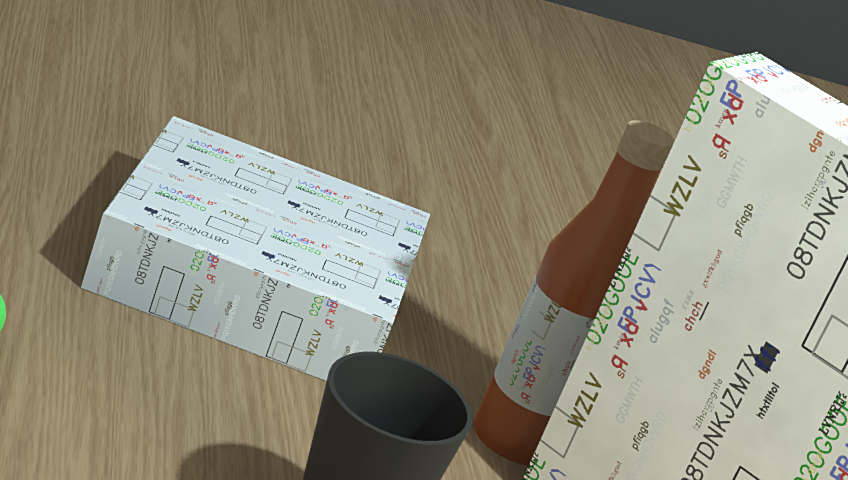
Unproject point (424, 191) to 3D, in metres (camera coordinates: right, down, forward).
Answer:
(0.000, -0.038, 1.512)

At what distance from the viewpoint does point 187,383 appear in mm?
1170

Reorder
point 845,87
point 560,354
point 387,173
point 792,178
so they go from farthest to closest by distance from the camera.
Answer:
point 845,87, point 387,173, point 560,354, point 792,178

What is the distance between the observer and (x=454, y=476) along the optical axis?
1181 millimetres

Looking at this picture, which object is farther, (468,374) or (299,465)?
(468,374)

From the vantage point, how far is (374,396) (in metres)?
1.059

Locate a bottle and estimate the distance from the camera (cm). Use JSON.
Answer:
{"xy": [568, 298], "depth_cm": 116.4}

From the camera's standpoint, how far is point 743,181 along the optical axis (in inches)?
41.38

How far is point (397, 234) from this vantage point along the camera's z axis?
4.276ft

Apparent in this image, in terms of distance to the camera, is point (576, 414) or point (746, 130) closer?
point (746, 130)

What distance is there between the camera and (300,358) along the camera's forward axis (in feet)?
4.003

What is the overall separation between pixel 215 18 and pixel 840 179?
785mm

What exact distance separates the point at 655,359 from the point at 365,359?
178 millimetres

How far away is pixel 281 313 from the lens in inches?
47.56

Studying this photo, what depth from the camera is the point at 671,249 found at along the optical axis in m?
1.087

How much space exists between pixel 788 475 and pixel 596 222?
194mm

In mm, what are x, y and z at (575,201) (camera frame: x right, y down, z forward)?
(126, -32, 1593)

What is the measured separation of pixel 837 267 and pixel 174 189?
0.450 m
